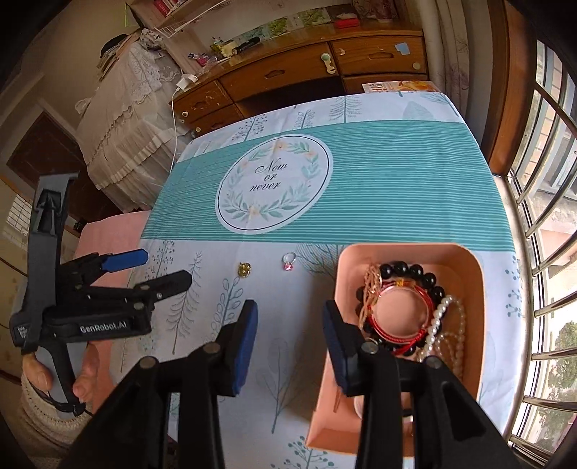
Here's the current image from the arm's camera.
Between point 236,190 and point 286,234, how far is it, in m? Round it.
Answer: Taking depth into account, point 286,234 and point 236,190 are 0.14 m apart.
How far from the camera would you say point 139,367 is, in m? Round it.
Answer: Point 139,367 has a depth from the camera of 0.06 m.
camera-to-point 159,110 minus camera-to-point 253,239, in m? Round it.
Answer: The extra depth of point 159,110 over point 253,239 is 0.60 m.
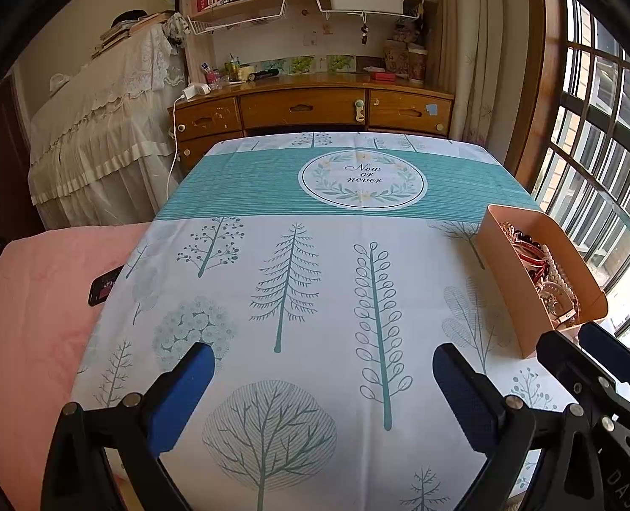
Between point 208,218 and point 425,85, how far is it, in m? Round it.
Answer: Taking depth into account, point 425,85 and point 208,218 are 1.06 m apart.
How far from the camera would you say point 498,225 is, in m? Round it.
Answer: Point 498,225 has a depth from the camera of 0.23 m.
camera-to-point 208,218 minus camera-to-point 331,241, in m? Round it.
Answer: The extra depth of point 208,218 over point 331,241 is 0.05 m.
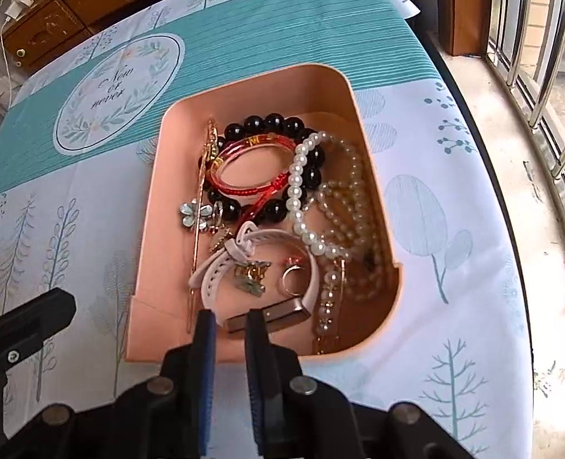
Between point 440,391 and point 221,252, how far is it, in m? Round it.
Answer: Taking depth into account, point 221,252 and point 440,391 are 0.14 m apart.
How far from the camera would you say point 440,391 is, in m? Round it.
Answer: Point 440,391 has a depth from the camera of 0.15 m.
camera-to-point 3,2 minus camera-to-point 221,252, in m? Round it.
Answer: The extra depth of point 3,2 over point 221,252 is 0.58 m.
